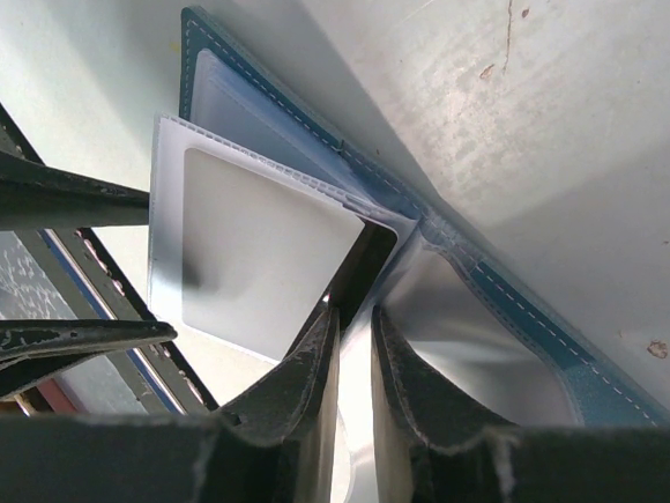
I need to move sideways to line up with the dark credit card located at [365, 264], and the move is 0.3 cm right.
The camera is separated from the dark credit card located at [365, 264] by 12.7 cm.
